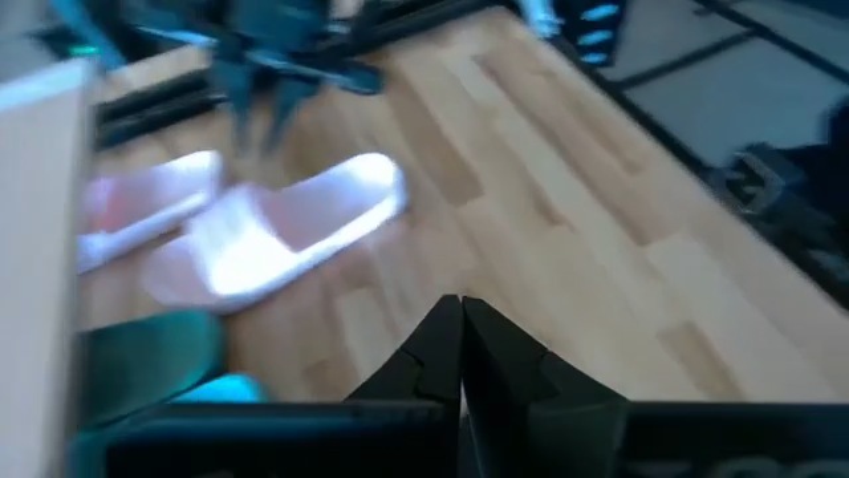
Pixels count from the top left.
The physical length of the pale pink slide at (267,233) comes to roughly 25.6 cm.
The estimated depth of the pale pink slide at (267,233) from the camera is 41.2 cm.
